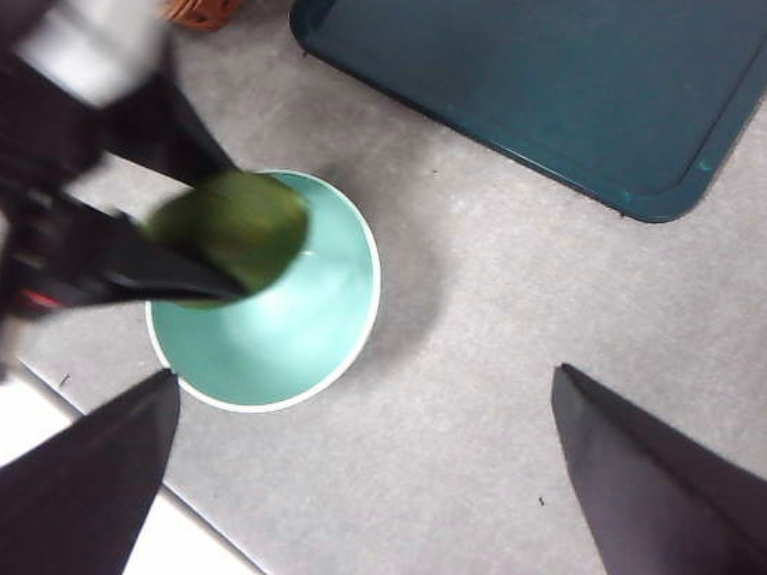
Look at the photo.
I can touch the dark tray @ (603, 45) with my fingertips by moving 135 mm to the right, 40 mm up and 274 mm forward.
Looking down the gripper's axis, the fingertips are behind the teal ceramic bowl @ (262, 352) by 195 mm.
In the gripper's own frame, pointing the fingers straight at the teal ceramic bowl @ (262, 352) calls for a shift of 57 mm to the left and 113 mm down.
